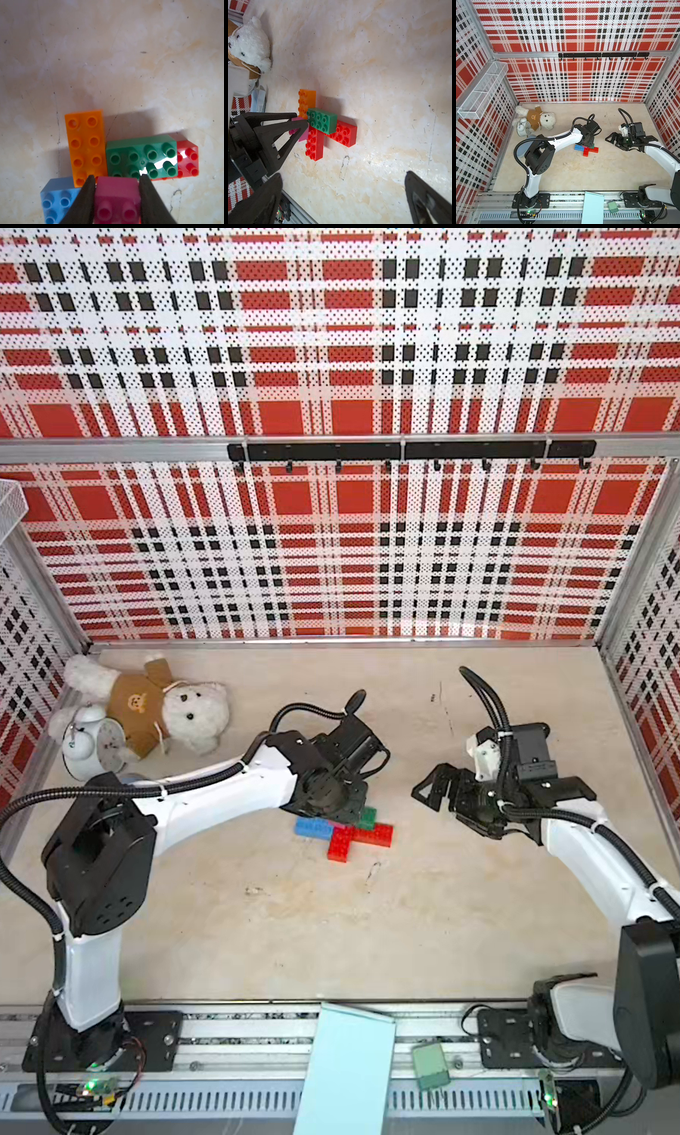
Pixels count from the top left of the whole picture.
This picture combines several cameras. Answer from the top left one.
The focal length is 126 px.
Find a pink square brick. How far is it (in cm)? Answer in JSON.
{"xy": [117, 196], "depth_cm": 7.5}
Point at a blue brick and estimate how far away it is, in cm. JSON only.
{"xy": [55, 201], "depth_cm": 11.5}
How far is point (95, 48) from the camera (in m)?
0.137
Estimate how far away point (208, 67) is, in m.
0.141
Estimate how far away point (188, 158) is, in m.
0.131
